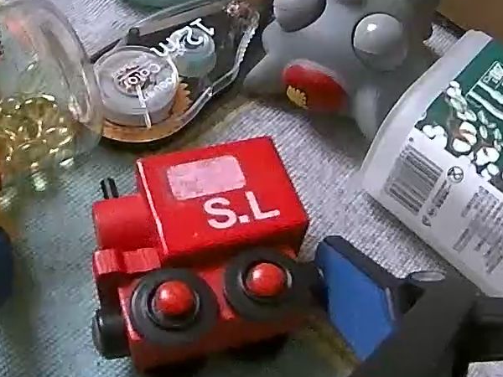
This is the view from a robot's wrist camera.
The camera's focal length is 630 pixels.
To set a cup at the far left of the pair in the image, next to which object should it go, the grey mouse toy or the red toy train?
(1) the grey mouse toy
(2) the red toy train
(2)

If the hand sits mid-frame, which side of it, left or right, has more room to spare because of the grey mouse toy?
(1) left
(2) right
(1)

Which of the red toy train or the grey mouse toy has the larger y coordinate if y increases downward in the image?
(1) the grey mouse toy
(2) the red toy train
(2)

